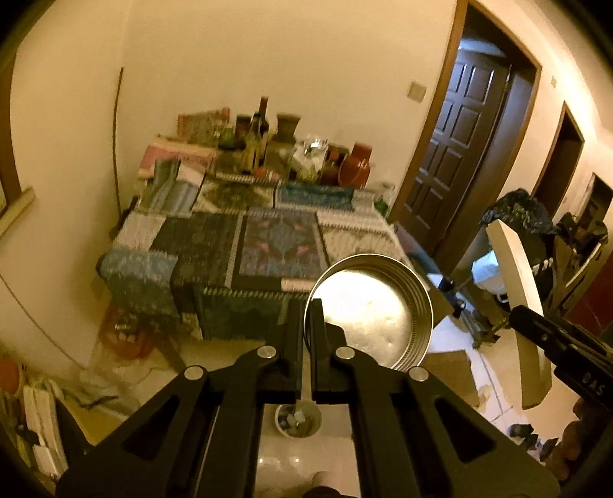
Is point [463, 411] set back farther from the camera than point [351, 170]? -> No.
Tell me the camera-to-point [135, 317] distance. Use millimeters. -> Roughly 446 mm.
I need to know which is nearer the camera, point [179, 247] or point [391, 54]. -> Point [179, 247].
